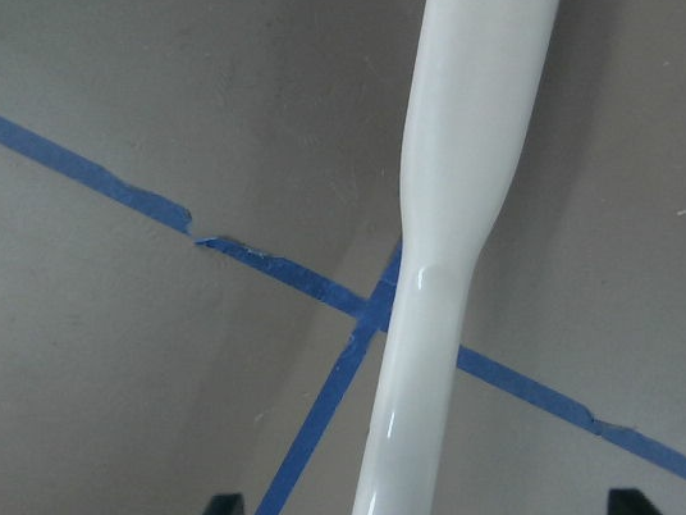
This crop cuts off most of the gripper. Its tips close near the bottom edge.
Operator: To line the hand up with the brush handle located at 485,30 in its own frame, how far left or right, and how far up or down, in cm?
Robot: 1.9 to the right / 13.1 up
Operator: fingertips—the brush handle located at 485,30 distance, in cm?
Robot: 13.5
